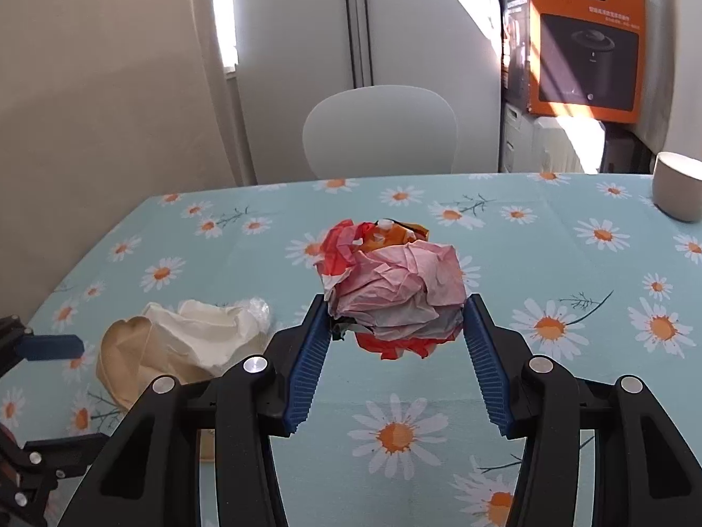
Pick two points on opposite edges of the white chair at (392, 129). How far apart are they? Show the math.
Physical size ≈ 40.2 cm
Edge pixels: (302, 134), (457, 127)
Apparent size = sqrt((457 - 302)^2 + (134 - 127)^2) = 155 px
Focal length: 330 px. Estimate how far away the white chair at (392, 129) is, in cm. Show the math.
Distance from the camera = focal length * physical size / apparent size = 330 * 40.2 / 155 = 85.6 cm
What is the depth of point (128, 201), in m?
0.44
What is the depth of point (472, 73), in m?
1.05
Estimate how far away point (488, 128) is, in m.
1.16
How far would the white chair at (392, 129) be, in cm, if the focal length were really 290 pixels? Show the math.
Distance from the camera = focal length * physical size / apparent size = 290 * 40.2 / 155 = 75.2 cm
